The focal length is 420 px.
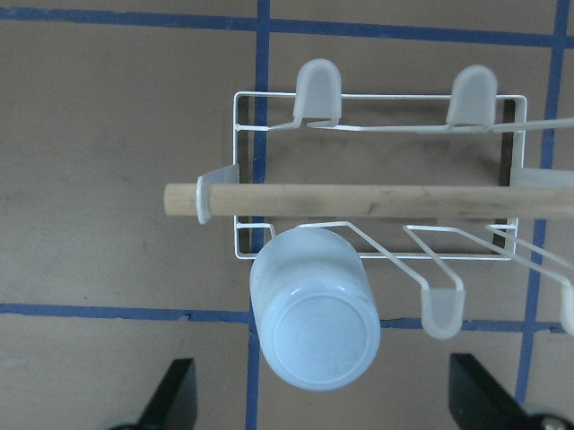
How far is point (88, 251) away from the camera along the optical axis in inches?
13.58

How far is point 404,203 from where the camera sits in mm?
168

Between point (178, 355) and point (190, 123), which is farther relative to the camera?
point (178, 355)

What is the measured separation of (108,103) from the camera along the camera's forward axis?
32.8cm

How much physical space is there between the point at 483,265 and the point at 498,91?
5.60 inches

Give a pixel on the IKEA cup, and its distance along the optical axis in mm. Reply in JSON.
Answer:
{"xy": [313, 328], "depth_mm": 191}

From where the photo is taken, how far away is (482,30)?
1.064 ft

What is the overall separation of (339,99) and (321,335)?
4.16 inches

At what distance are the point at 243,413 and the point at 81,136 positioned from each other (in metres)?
0.271

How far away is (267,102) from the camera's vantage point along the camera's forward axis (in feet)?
1.081

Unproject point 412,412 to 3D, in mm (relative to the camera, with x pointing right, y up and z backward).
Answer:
(110, -176, -370)

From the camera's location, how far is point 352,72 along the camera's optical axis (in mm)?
328

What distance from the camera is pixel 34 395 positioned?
36.2 cm

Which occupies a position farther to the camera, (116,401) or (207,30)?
(116,401)

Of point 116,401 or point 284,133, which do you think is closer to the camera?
point 284,133

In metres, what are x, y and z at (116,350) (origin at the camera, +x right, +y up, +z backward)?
(-0.148, -0.117, -0.358)

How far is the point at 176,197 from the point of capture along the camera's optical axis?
16.6cm

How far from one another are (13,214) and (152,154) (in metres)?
0.125
